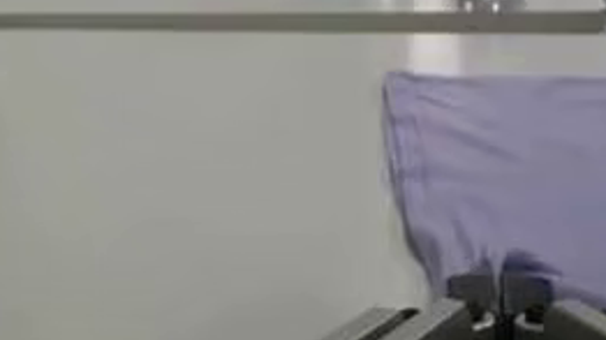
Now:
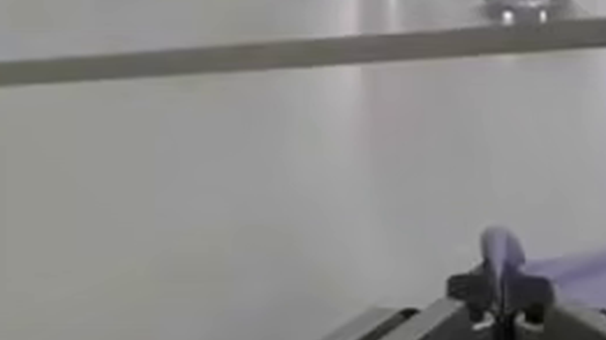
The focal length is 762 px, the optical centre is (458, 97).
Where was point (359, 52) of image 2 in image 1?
[350, 24]
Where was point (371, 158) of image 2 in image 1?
[320, 96]
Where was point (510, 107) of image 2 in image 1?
[437, 70]
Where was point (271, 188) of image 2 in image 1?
[243, 110]
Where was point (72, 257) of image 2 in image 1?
[99, 140]
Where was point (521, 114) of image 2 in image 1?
[444, 76]
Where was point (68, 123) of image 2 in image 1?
[112, 59]
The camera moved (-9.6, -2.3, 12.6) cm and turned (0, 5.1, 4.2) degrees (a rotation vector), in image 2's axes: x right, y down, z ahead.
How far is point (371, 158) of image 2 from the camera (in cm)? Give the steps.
In image 1: (320, 96)
Lens distortion: small
With the camera's turn undone = (320, 96) rotated by (0, -5.1, -4.2) degrees = (249, 109)
Shift in x = 249 - 371 = -122 px
Pixels from centre = 249 - 458 = -209 px
Depth = (focal length · move right - pixels from centre · move ahead) / shift = (762 · (-9.6) - (-209) · 12.6) / (-122) = (-7315.2 - (-2633.4)) / (-122) = -4681.8 / (-122) = 38.4 cm
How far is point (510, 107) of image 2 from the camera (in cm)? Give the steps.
In image 1: (437, 70)
Lens distortion: small
With the camera's turn undone = (437, 70) rotated by (0, -5.1, -4.2) degrees = (367, 74)
Shift in x = 367 - 510 = -143 px
Pixels from centre = 367 - 458 = -91 px
Depth = (focal length · move right - pixels from centre · move ahead) / shift = (762 · (-9.6) - (-91) · 12.6) / (-143) = (-7315.2 - (-1146.6)) / (-143) = -6168.6 / (-143) = 43.1 cm
